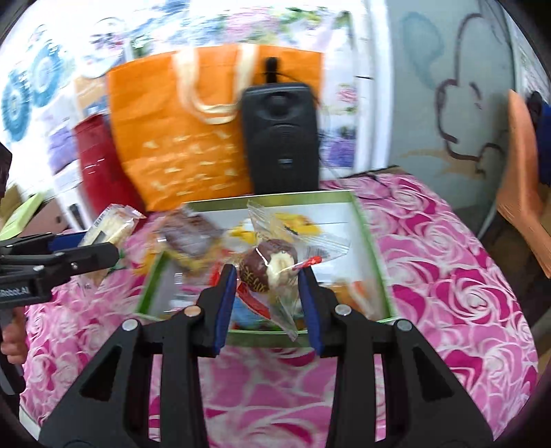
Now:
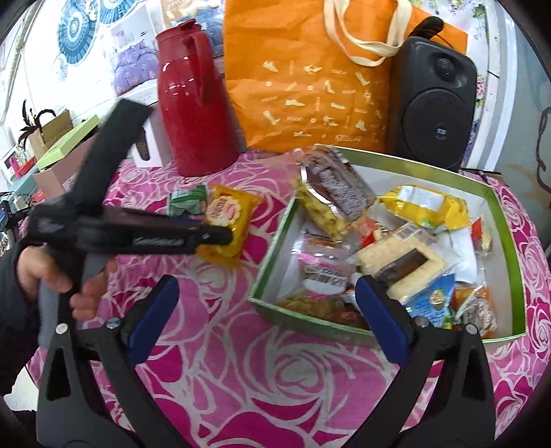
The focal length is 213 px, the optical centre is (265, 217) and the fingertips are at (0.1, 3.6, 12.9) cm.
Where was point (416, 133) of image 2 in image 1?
[263, 170]
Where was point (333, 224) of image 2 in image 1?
[186, 263]
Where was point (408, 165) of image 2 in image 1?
[253, 199]
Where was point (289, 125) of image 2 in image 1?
[173, 188]
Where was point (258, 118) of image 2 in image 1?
[150, 187]
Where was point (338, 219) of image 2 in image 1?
[186, 259]
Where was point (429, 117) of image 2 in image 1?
[270, 153]
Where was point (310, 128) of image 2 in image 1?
[190, 186]
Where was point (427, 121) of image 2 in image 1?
[270, 156]
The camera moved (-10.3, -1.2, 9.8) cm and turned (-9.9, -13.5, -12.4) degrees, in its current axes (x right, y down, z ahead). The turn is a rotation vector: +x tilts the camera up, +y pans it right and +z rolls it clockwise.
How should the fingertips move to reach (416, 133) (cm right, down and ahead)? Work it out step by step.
Same point in image 1: (263, 170)
Lens distortion: too large to triangulate
Depth ~ 20.8 cm
Right of the camera ~ 19.5 cm
Down from the camera ~ -10.8 cm
Offset = (right, down, depth) - fingertips = (19.5, -10.8, 20.8) - (0.1, 3.6, 12.9) = (19.4, -14.4, 7.9) cm
Is that point where the fingertips would close? no
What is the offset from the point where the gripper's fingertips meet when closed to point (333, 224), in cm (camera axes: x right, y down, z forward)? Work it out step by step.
Same point in image 1: (186, 263)
Lens distortion: too large to triangulate
Depth ~ 17.7 cm
Right of the camera ~ 5.9 cm
Down from the camera ~ 0.6 cm
Offset = (right, down, depth) - fingertips = (5.9, 0.6, 17.7) - (0.1, 3.6, 12.9) = (5.8, -3.0, 4.8) cm
Is that point where the fingertips would close? no
